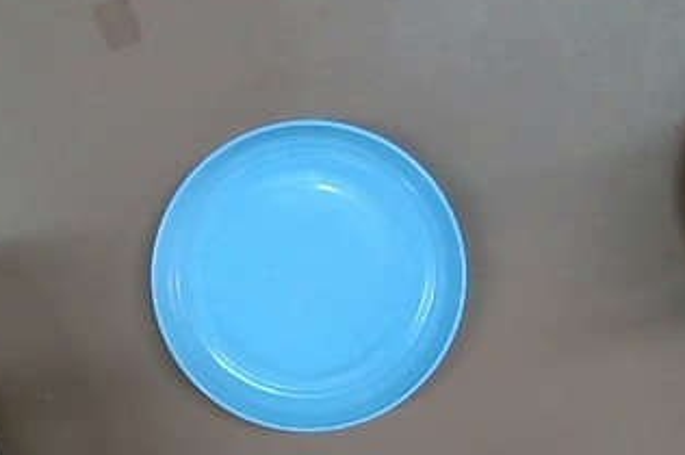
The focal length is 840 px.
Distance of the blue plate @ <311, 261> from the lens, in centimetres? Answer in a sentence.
The distance between the lens and the blue plate @ <311, 261> is 54.4 centimetres.
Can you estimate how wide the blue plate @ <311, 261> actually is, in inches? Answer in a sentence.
The blue plate @ <311, 261> measures 7.8 inches across.
